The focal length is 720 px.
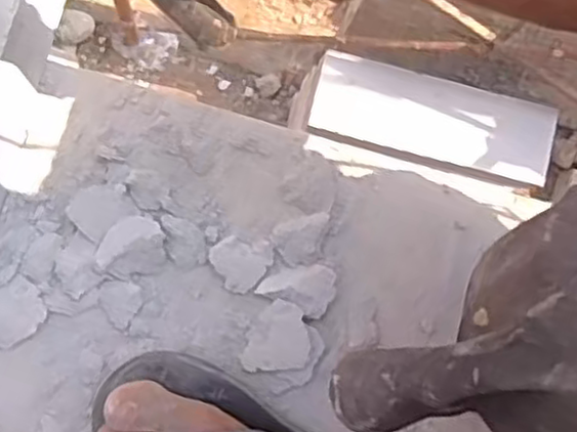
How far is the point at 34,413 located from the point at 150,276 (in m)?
0.13

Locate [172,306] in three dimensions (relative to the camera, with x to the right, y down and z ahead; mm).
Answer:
(-86, 66, 536)

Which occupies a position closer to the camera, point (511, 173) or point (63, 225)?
point (63, 225)

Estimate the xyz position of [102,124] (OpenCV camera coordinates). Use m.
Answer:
(-0.142, -0.070, 0.539)

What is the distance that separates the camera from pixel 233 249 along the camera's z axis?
1.742 feet

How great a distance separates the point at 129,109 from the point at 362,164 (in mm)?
181

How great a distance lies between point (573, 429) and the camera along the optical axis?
0.701 ft

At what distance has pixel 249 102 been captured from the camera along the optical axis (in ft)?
6.63

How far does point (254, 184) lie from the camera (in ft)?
1.79

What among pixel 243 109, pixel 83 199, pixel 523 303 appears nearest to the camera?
pixel 523 303

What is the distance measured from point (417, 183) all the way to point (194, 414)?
0.765 feet

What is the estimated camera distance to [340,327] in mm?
539

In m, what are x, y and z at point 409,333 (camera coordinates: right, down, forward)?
(0.085, 0.083, 0.543)

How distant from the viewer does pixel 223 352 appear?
21.04 inches

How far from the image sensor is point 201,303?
539 mm

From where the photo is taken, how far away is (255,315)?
53.3cm

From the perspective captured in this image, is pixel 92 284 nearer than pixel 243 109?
Yes

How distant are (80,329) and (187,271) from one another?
0.09 m

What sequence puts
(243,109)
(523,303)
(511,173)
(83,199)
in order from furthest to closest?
(243,109), (511,173), (83,199), (523,303)

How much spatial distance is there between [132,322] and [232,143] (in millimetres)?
151

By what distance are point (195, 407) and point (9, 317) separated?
163mm

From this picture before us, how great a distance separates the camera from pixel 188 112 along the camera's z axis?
54.2 centimetres
